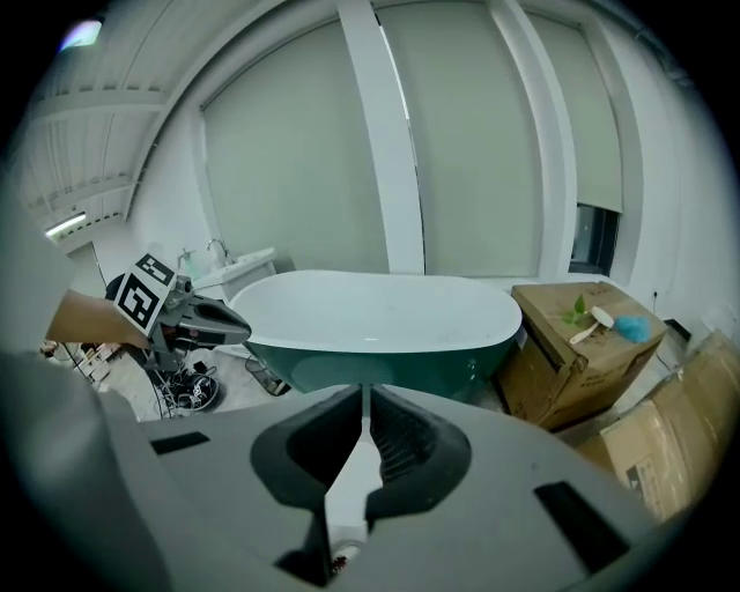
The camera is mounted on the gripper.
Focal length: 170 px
How much farther point (343,182) is than point (503,302) from the camera: 12.6 inches.
Looking through the camera, point (448,268) is about 42.5 inches away.
The distance from the camera to point (340,340) comes out to 42.6 inches.
Relative to the camera, point (387,282) sits at a depth of 39.9 inches.
Of the pair point (363,372) and point (335,222), the one farther out is point (335,222).
